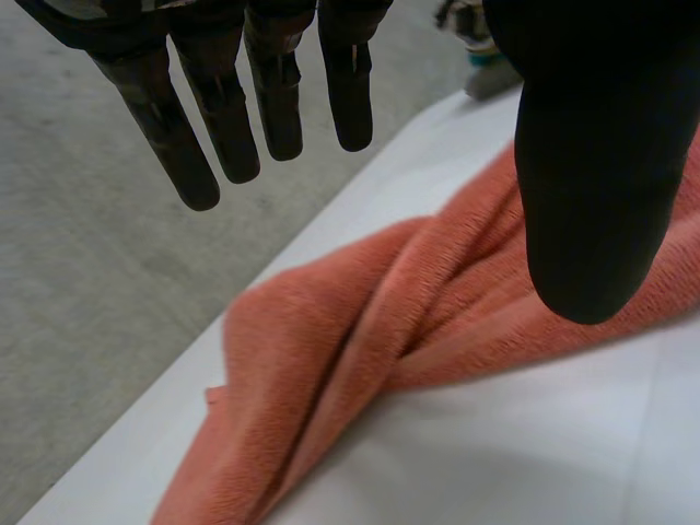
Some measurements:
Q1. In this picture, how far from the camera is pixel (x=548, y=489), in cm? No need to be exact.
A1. approx. 15 cm

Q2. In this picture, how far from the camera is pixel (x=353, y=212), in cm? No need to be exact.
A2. approx. 59 cm

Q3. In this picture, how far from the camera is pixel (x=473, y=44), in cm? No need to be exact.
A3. approx. 56 cm

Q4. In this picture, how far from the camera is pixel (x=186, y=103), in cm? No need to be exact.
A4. approx. 62 cm

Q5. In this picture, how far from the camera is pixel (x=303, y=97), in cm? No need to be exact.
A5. approx. 75 cm

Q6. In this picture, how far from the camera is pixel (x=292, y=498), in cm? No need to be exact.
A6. approx. 22 cm

